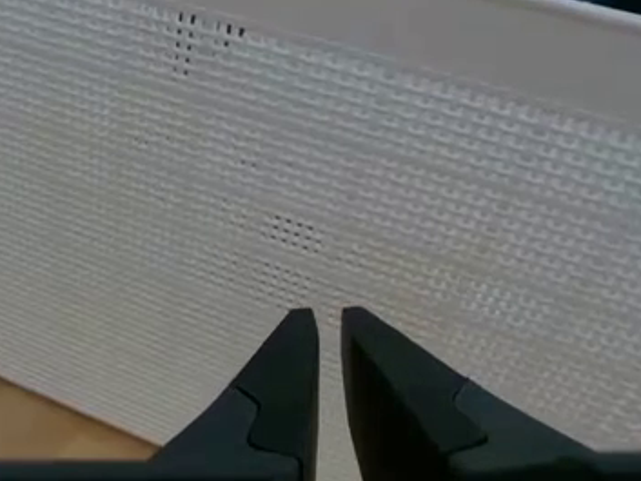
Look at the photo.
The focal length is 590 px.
The range from the camera to the spot at pixel column 601, row 98 is 15.0 cm.
Of the spot at pixel column 2, row 220 and the spot at pixel column 436, row 178, the lower depth value goes to the spot at pixel column 436, row 178.
The depth of the spot at pixel column 336, row 467 is 23.7 cm.
Checking the spot at pixel column 552, row 175 against the spot at pixel column 453, row 298, the one with less depth is the spot at pixel column 552, row 175.
The distance of the spot at pixel column 336, row 467 from the spot at pixel column 453, row 298 is about 9.4 cm.
